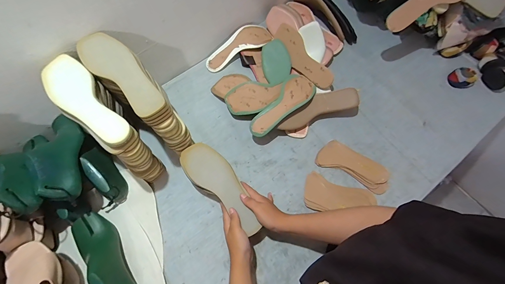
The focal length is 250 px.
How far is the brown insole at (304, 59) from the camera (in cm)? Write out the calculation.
Edge pixels: (278, 28), (328, 88)
Actual size ≈ 22.7 cm
Size in pixels = sqrt((328 - 278)^2 + (88 - 28)^2) = 78 px
Depth = focal length * actual size / size in pixels = 250 * 22.7 / 78 = 72.8 cm
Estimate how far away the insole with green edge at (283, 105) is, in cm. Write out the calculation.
Edge pixels: (307, 78), (253, 135)
Actual size ≈ 20.6 cm
Size in pixels = sqrt((307 - 253)^2 + (135 - 78)^2) = 79 px
Depth = focal length * actual size / size in pixels = 250 * 20.6 / 79 = 65.2 cm
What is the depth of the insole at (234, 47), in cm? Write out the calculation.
Edge pixels: (206, 65), (267, 30)
Actual size ≈ 22.0 cm
Size in pixels = sqrt((267 - 206)^2 + (65 - 30)^2) = 70 px
Depth = focal length * actual size / size in pixels = 250 * 22.0 / 70 = 78.6 cm
